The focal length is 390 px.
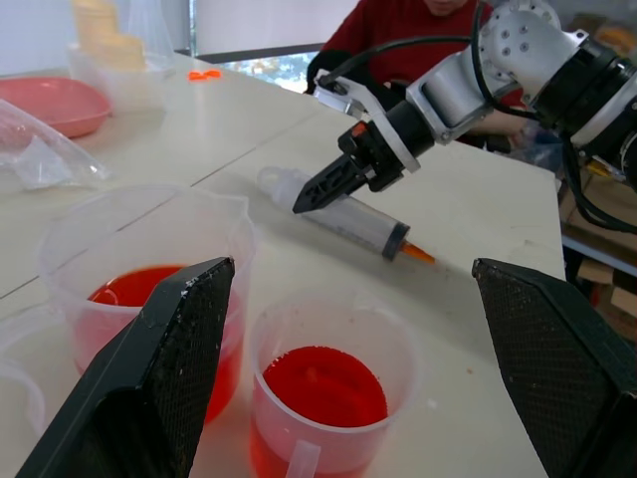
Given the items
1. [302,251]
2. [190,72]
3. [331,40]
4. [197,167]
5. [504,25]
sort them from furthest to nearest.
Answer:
1. [331,40]
2. [190,72]
3. [197,167]
4. [302,251]
5. [504,25]

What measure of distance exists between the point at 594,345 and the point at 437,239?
13.89 inches

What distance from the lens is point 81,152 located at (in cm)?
37.2

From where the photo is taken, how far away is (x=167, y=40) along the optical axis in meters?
0.658

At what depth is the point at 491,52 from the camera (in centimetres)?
27.5

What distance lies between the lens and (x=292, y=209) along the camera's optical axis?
394 millimetres

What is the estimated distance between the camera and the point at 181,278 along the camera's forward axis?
0.080m

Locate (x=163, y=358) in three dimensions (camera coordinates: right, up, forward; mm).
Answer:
(-24, -18, 62)

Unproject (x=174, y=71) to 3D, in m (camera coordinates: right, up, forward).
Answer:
(-0.252, 0.297, 0.682)

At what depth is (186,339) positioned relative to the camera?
7.0 cm

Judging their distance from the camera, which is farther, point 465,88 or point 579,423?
point 465,88

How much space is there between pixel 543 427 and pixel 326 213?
0.988ft

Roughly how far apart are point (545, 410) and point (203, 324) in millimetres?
67

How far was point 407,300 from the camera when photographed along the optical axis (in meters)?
0.324

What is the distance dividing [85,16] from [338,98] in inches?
16.11

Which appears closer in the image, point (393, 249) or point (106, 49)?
point (393, 249)

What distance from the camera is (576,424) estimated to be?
6.3 centimetres

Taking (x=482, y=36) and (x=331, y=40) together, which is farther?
(x=331, y=40)

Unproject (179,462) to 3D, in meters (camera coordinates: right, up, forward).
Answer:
(-0.024, -0.038, 0.067)

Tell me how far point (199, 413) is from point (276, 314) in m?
0.136

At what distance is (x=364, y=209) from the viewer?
360 mm

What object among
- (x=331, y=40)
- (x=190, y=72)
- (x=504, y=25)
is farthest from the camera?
(x=331, y=40)
